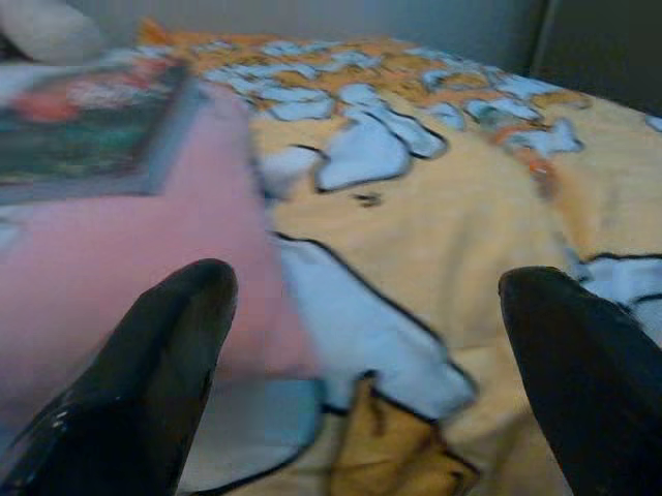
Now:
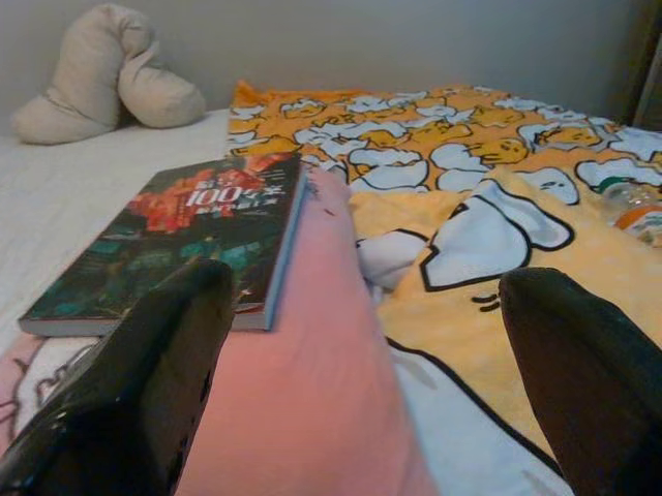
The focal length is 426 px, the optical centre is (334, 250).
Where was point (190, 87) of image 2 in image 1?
[83, 18]
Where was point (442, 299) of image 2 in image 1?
[329, 198]
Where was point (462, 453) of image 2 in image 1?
[338, 312]
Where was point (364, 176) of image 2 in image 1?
[271, 108]
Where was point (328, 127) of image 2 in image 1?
[239, 68]
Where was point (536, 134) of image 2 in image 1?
[436, 78]
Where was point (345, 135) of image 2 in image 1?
[257, 75]
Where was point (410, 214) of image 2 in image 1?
[309, 135]
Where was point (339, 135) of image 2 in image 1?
[250, 75]
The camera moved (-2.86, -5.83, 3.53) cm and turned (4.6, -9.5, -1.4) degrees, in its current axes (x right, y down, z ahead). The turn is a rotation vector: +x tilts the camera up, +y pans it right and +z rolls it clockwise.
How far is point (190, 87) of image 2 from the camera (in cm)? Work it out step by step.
In image 1: (83, 18)
Lens distortion: small
Corrected for the turn = (83, 18) rotated by (-4.6, 9.5, 1.4) degrees = (182, 71)
Disparity in y = 71 - 87 = -16 px
Pixels from centre = 71 - 250 = -179 px
Depth = (focal length * move down - pixels from centre * move ahead) / disparity = (426 * (-5.83) - (-179) * 3.53) / (-16) = (-2483.58 - (-631.87)) / (-16) = -1851.71 / (-16) = 115.7 cm
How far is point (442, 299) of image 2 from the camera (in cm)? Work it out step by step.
In image 1: (329, 198)
Lens distortion: small
Corrected for the turn = (329, 198) rotated by (-4.6, 9.5, 1.4) degrees = (401, 233)
Disparity in y = 233 - 299 = -66 px
Pixels from centre = 233 - 250 = -17 px
Depth = (focal length * move down - pixels from centre * move ahead) / disparity = (426 * (-5.83) - (-17) * 3.53) / (-66) = (-2483.58 - (-60.01)) / (-66) = -2423.57 / (-66) = 36.7 cm
